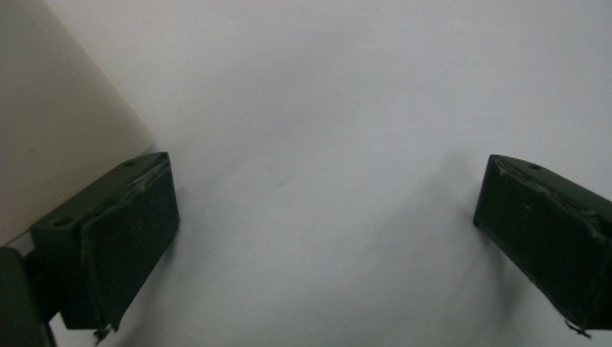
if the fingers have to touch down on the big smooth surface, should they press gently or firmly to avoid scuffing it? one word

Gently

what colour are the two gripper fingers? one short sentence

The gripper fingers are black.

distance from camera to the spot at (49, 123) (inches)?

2.9

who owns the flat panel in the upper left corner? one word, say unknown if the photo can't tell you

Unknown

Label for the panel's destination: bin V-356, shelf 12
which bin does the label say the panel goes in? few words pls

Bin V-356

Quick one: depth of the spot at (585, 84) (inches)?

4.8

